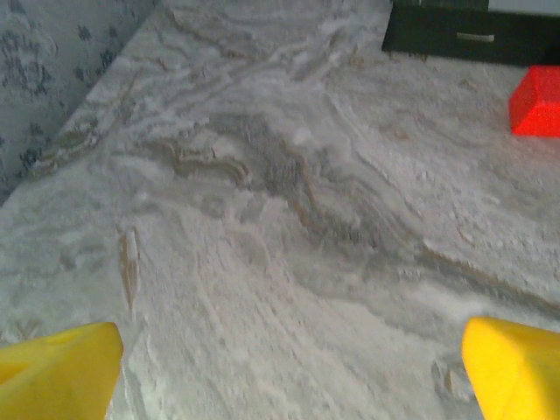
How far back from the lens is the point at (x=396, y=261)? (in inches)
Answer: approximately 7.6 in
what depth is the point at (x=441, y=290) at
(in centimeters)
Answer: approximately 18.5 cm
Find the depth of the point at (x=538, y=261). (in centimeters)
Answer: approximately 18.4 cm
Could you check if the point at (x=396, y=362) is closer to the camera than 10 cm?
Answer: no
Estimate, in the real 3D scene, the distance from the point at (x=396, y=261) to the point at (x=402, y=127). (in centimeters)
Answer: approximately 9.3 cm
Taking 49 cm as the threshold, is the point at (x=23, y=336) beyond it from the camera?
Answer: no
